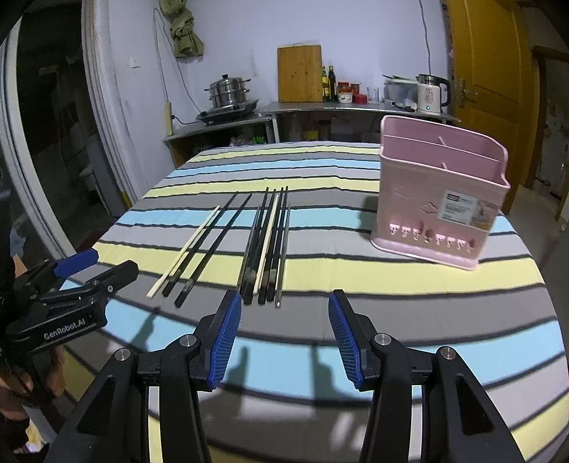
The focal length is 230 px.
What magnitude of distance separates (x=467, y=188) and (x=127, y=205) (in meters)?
1.718

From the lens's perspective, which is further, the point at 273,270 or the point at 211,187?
the point at 211,187

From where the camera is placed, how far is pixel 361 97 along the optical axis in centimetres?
125.8

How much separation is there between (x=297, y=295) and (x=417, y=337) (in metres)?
0.121

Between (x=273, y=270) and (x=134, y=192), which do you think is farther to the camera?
(x=134, y=192)

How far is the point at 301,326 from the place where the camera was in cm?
18.8

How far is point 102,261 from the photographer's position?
0.296m

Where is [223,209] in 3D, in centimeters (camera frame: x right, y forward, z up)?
(-9.8, 36.4, 3.6)

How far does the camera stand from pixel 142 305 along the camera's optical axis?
0.222 meters

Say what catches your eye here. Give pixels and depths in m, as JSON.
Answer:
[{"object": "matt striped cloth", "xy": [359, 271], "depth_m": 0.229}, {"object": "pink slotted plastic basket", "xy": [439, 208], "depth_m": 0.191}]

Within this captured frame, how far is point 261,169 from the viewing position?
1.592 ft

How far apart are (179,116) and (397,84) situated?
4.946ft

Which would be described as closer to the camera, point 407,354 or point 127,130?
point 407,354

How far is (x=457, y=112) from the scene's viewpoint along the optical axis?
3.156ft

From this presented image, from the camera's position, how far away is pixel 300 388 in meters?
0.143

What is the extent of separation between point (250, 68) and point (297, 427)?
1.842 meters

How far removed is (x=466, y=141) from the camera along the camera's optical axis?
0.659 feet

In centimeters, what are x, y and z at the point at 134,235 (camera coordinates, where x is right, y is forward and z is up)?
(-26.5, 34.5, -0.5)
